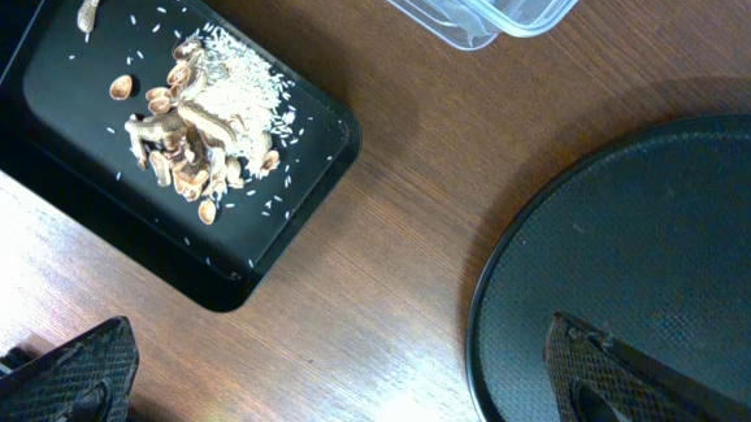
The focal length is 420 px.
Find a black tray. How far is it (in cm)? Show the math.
Position in the image: (24, 105)
Edges: (70, 214), (209, 9)
Size in pixels = sqrt((209 - 70)**2 + (214 - 9)**2) = 248 px
Real size ~ 18.7 cm
Depth = focal length * real size / size in pixels = 420 * 18.7 / 248 = 31.7 cm
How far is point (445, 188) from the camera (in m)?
0.34
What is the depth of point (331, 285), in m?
0.36
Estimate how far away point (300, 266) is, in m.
0.36
